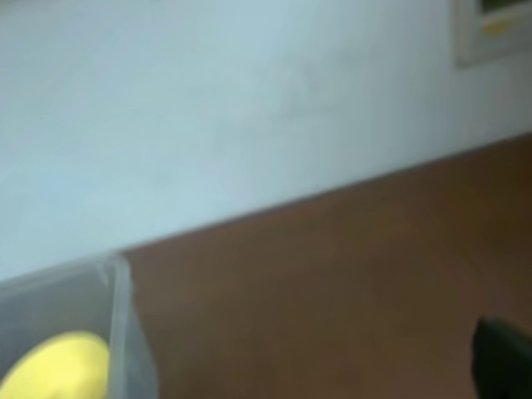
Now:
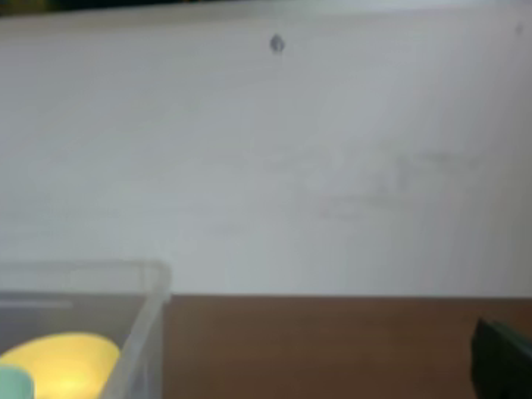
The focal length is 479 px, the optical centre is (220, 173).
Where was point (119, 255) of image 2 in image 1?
[74, 229]
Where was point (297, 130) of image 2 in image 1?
[204, 69]
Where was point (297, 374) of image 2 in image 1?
[263, 298]
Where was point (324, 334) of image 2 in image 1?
[278, 250]
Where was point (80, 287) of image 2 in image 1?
[49, 300]
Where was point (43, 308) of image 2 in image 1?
[22, 326]
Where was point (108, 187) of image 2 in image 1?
[38, 174]
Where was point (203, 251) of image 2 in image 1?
[150, 202]
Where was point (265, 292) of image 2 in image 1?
[218, 220]
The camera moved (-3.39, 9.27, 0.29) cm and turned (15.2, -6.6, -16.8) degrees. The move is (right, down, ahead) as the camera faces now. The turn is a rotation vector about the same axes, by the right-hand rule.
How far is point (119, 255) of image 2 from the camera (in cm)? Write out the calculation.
In image 1: (74, 229)
Lens distortion: small
Without the rotation = (74, 229) rotated by (-15.2, 6.6, 16.8) degrees = (97, 320)
Parallax in y = 320 - 255 = 65 px
Pixels from centre = 320 - 173 = 147 px
Depth = (focal length * move down - pixels from centre * move ahead) / parallax = (479 * 9.27 - 147 * 0.29) / 65 = (4440.33 - 42.63) / 65 = 4397.7 / 65 = 67.7 cm
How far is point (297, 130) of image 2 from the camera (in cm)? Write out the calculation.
In image 1: (204, 69)
Lens distortion: small
Without the rotation = (204, 69) rotated by (-15.2, 6.6, 16.8) degrees = (270, 204)
Parallax in y = 204 - 130 = 74 px
Pixels from centre = 204 - 173 = 31 px
Depth = (focal length * move down - pixels from centre * move ahead) / parallax = (479 * 9.27 - 31 * 0.29) / 74 = (4440.33 - 8.99) / 74 = 4431.34 / 74 = 59.9 cm
